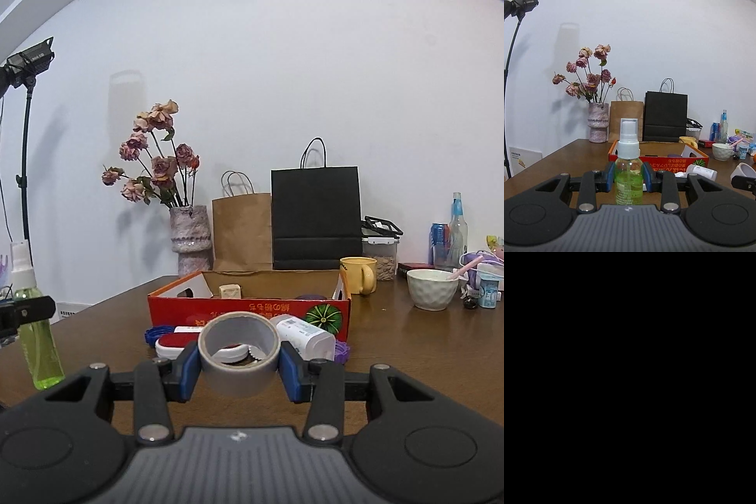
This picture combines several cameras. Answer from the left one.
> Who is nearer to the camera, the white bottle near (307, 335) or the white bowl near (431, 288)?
the white bottle
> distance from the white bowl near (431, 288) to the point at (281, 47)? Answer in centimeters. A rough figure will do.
91 centimeters
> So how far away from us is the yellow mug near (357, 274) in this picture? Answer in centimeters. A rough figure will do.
65 centimeters
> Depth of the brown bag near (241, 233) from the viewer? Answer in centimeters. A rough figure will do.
91 centimeters
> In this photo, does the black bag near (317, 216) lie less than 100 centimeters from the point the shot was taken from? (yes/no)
yes
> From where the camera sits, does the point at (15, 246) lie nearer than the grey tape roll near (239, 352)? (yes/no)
yes
